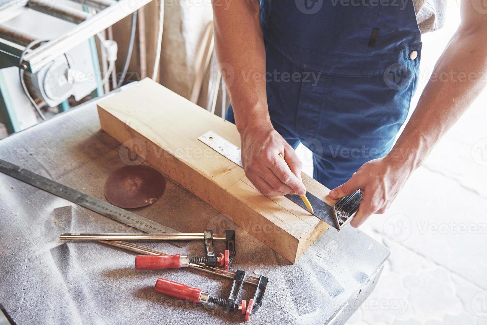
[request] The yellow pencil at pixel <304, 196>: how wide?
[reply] 0.8 cm.
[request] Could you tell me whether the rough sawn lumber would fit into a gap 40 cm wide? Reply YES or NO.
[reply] YES.
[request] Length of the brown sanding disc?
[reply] 12.1 cm.
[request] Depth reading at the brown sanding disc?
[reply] 100.2 cm.
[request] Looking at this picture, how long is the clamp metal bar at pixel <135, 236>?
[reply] 29.6 cm.
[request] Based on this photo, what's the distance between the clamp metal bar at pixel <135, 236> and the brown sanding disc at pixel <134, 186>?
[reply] 13.1 cm.
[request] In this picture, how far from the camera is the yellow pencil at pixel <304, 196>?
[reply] 89.8 cm.
